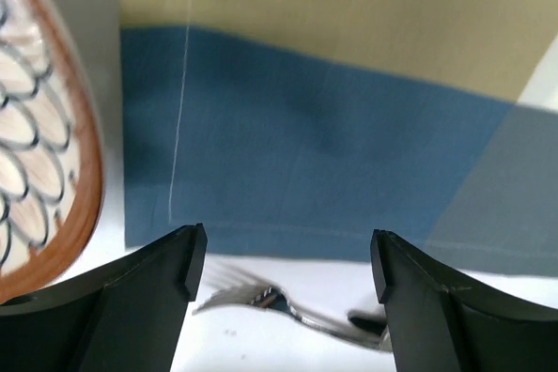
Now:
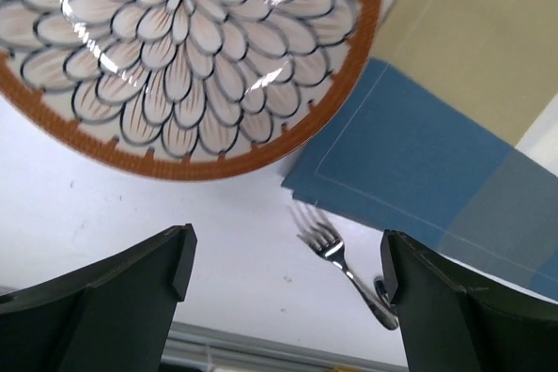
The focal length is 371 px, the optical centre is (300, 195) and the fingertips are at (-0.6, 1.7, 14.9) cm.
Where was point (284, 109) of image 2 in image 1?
[52, 188]
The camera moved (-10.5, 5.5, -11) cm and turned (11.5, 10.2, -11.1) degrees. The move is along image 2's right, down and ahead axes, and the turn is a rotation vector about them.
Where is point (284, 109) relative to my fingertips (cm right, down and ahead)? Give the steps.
In image 1: (52, 188)
Lens distortion: small
Corrected for the turn = (52, 188) rotated by (-11.5, -10.2, 11.1) degrees = (-59, 205)
Shift in x = -59 - 284 = -343 px
Pixels from centre = -59 - 300 = -359 px
Depth = (focal length × move right - pixels from centre × move ahead) / shift = (371 × (-10.5) - (-359) × (-11)) / (-343) = (-3895.5 - 3949) / (-343) = -7844.5 / (-343) = 22.9 cm
Right of the camera = (x - centre x) × depth / focal length = (284 - 300) × 22.9 / 371 = -1.0 cm
Down from the camera = (y - centre y) × depth / focal length = (109 - 195) × 22.9 / 371 = -5.3 cm
From the fingertips = (right, down, depth) - fingertips = (-1.0, -5.3, 22.9) - (-0.6, 1.7, 14.9) = (-0.4, -7.0, 8.0) cm
Between the fingers? no
